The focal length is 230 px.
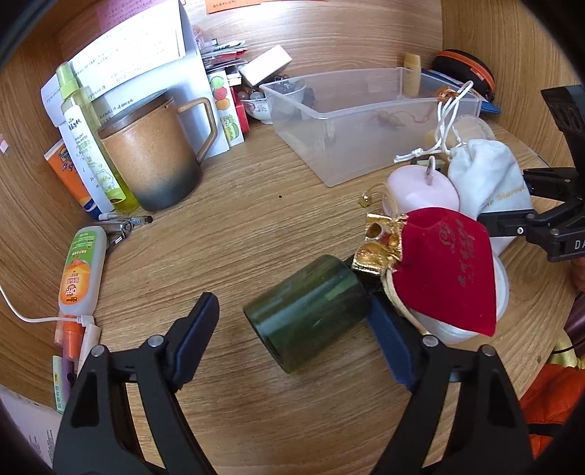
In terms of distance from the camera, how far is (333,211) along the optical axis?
18.2 cm

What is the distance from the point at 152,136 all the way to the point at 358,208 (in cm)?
19.4

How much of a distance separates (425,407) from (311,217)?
0.508 ft

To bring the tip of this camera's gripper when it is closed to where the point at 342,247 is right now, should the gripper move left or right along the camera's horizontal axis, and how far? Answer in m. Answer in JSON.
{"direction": "right", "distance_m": 0.036}

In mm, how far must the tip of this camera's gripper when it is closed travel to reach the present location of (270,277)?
26

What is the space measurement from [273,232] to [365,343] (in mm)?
105

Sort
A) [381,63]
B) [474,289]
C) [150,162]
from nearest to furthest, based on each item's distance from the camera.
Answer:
[474,289], [150,162], [381,63]

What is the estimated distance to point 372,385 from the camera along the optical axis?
0.317ft

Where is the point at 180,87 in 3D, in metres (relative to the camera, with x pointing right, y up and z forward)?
(-0.129, 0.170, 0.191)

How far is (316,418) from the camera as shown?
0.293 feet

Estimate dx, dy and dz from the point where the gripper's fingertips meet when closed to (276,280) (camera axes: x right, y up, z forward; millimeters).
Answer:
(-10, 6, 18)

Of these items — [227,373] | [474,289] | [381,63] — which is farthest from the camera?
[381,63]

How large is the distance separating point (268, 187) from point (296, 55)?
0.931 feet

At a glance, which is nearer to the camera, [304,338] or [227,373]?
[304,338]

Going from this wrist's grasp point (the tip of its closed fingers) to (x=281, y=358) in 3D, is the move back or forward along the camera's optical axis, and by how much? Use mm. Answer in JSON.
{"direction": "back", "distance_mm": 44}

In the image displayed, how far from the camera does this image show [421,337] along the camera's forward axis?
70mm

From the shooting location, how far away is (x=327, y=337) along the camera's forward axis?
0.301 feet

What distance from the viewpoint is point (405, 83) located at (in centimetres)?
28.1

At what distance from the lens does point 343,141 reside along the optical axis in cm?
16.5

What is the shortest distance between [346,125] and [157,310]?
0.202m

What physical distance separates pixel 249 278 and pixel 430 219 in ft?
0.395

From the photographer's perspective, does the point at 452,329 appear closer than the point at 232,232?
Yes

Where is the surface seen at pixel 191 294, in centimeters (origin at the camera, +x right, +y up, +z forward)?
(-7.4, -4.2, 14.9)

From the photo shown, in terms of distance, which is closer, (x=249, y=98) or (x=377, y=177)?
(x=377, y=177)

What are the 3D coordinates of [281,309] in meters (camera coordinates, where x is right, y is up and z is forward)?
(-0.005, -0.030, 0.090)

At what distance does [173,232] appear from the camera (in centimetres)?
19.3

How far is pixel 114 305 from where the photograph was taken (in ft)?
0.481
